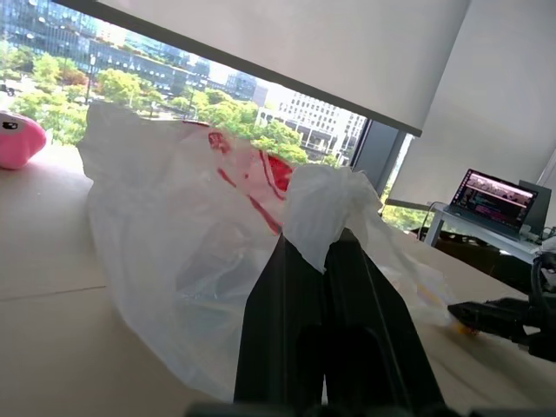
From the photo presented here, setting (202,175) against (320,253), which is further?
(202,175)

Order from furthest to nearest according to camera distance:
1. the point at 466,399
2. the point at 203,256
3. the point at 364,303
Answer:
the point at 466,399 > the point at 203,256 > the point at 364,303

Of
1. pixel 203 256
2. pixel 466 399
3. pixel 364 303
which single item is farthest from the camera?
pixel 466 399

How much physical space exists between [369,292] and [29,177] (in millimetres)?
505

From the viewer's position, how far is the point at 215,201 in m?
0.144

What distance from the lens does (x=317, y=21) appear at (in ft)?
3.078

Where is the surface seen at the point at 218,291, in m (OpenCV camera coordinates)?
(-0.019, 0.027, 0.113)

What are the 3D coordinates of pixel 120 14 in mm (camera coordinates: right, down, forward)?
(-301, -378, 649)

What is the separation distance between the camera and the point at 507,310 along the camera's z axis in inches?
13.62

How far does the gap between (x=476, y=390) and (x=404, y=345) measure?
0.318 m

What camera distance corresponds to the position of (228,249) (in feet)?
0.387

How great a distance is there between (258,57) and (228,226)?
85.9cm

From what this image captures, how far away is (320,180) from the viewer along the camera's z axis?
0.269 ft

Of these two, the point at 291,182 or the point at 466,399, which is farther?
the point at 466,399

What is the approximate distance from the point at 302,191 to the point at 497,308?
0.371m

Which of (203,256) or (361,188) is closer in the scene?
(361,188)

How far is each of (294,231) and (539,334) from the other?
1.226 feet

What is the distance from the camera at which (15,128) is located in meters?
0.432

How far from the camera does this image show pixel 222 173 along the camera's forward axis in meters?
0.165

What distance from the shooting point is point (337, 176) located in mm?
83

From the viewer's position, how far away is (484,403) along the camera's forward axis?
0.288 m

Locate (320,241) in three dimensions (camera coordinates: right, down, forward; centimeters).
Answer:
(0.9, 0.7, 7.4)

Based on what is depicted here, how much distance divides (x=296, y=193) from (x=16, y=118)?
49.8cm
